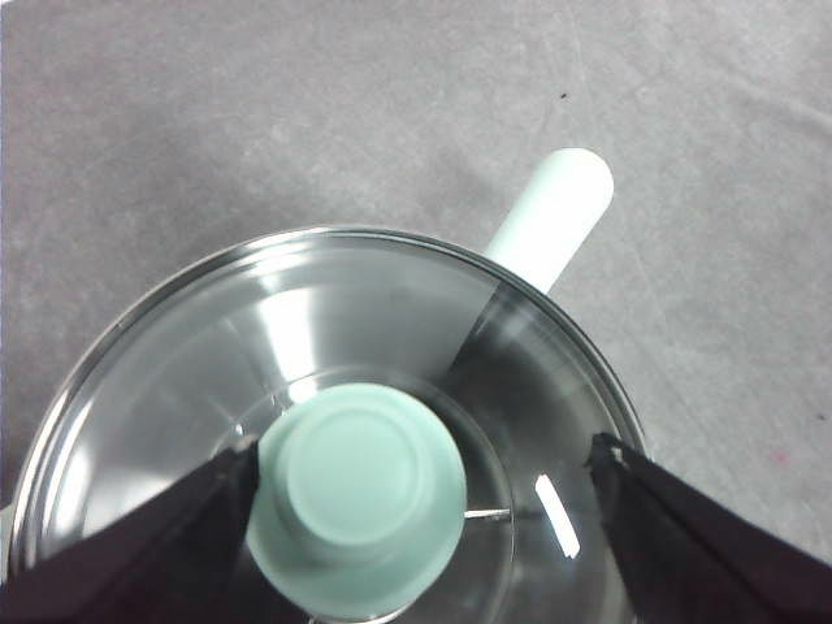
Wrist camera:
What left/right and up/down correction puts the lid at x=287, y=317 dead ahead of the jaws?
A) left by 0.042 m and up by 0.007 m B) right by 0.042 m and up by 0.007 m
=> A
Teleop check — nudging the hand 0.11 m forward, would it still be short of the lid at x=287, y=317?
A) No B) Yes
=> A
